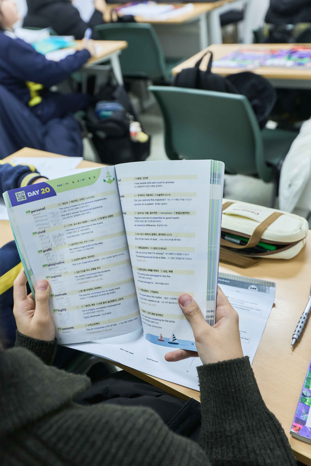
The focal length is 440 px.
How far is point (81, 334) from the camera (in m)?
0.672
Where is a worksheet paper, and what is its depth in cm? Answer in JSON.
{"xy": [186, 371], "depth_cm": 64.1}
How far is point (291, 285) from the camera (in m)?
0.746
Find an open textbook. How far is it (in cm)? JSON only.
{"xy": [124, 247], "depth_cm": 65.7}
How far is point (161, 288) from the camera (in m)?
0.628
